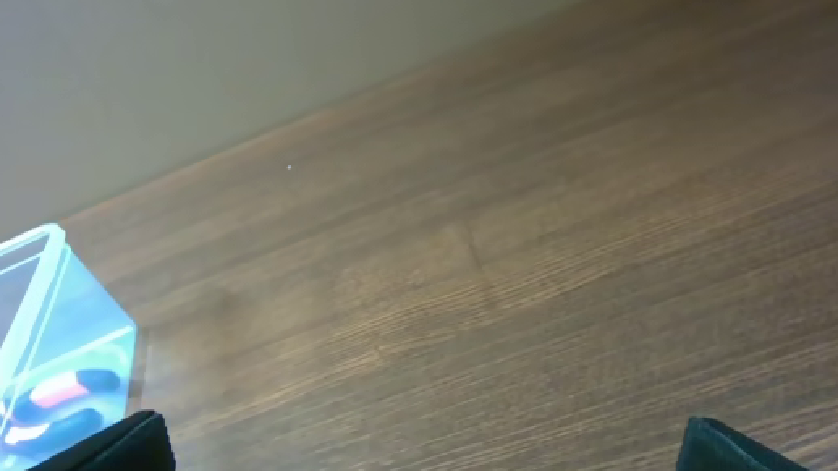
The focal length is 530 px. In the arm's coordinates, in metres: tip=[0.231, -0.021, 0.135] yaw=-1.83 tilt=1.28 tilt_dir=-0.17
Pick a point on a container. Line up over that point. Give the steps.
Container: pixel (21, 327)
Where the gripper would land: below the picture
Gap right in the picture ~ -0.235 m
Gap up in the picture ~ 0.123 m
Picture right, in the arm's axes = (cos(yaw), sin(yaw)) = (cos(-1.83), sin(-1.83)) = (-0.256, -0.967)
Picture up, in the arm's axes = (-sin(yaw), cos(yaw)) = (0.967, -0.256)
Move = gap right * picture right + gap up * picture up = -0.235 * (-0.256, -0.967) + 0.123 * (0.967, -0.256) = (0.179, 0.196) m
Target = tip + move = (0.231, -0.021) + (0.179, 0.196) = (0.410, 0.175) m
Length of the move = sqrt(0.179**2 + 0.196**2) = 0.265 m
Already lined up (within 0.02 m)? 0.265 >= 0.02, so no
